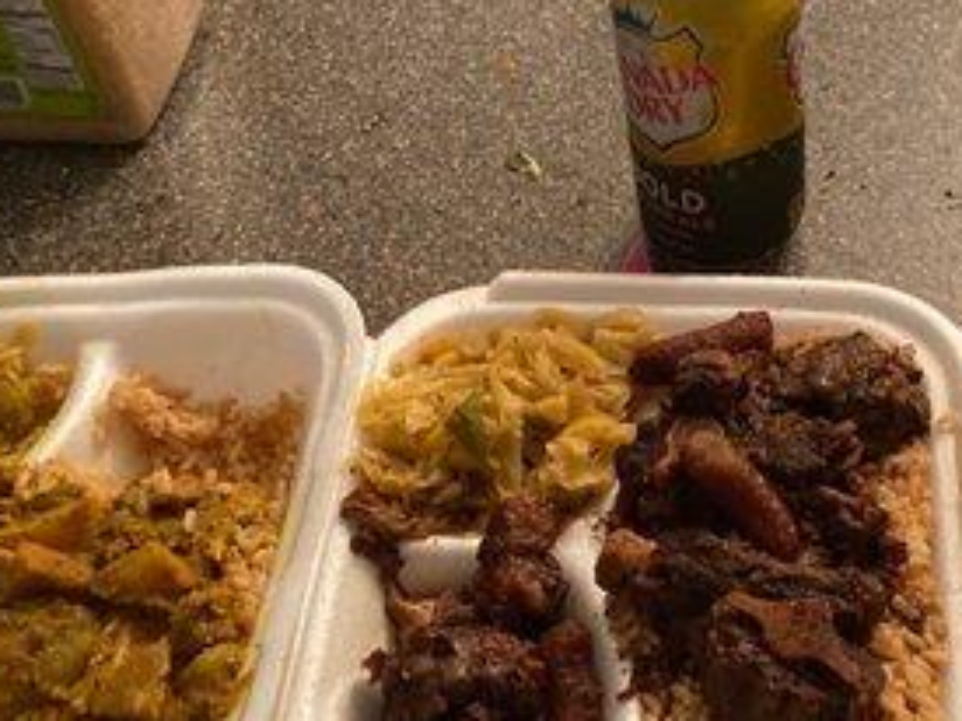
Between pixel x=383, y=404 and the steamed cabbage portion at x=501, y=418, how far is it, in cm? Round it. -> About 4cm
Between pixel x=820, y=302 and pixel x=40, y=610, how far is it, in cm? Round it. -> About 27cm
How far from the camera would you say the steamed cabbage portion at x=501, y=418 is, in cm? Round it. -> About 57cm
